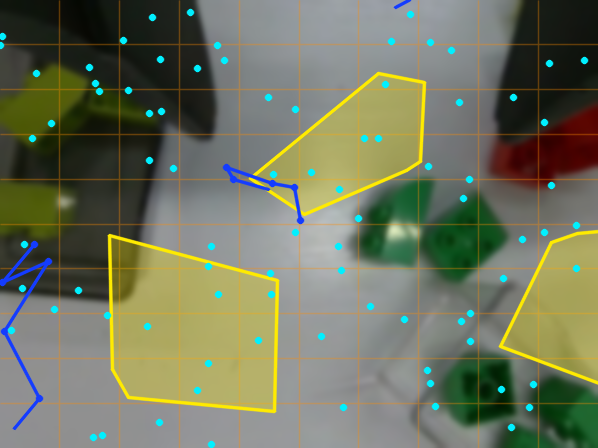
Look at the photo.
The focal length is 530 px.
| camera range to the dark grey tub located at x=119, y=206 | 277 mm |
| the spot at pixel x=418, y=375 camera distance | 300 mm |
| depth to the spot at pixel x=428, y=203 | 271 mm |
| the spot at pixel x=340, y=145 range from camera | 296 mm |
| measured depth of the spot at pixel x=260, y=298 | 288 mm |
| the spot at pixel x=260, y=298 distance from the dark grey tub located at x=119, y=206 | 87 mm |
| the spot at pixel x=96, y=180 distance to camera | 276 mm |
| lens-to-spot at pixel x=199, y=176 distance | 284 mm |
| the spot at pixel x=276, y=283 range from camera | 289 mm |
